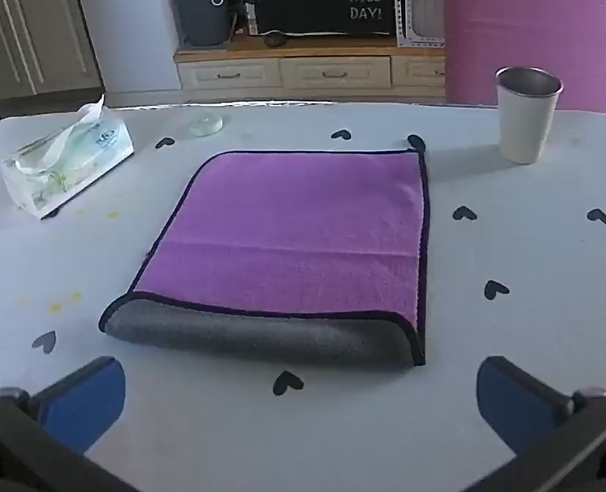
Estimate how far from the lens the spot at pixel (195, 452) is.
15.9 in
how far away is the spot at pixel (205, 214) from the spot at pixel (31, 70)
98.8 in
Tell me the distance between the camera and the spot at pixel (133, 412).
17.2 in
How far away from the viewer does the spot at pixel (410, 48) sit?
83.9 in
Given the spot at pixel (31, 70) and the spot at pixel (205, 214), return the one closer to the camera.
the spot at pixel (205, 214)
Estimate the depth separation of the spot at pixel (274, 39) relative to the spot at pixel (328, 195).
65.1 in
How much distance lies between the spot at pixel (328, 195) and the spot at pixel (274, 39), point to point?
73.5 in
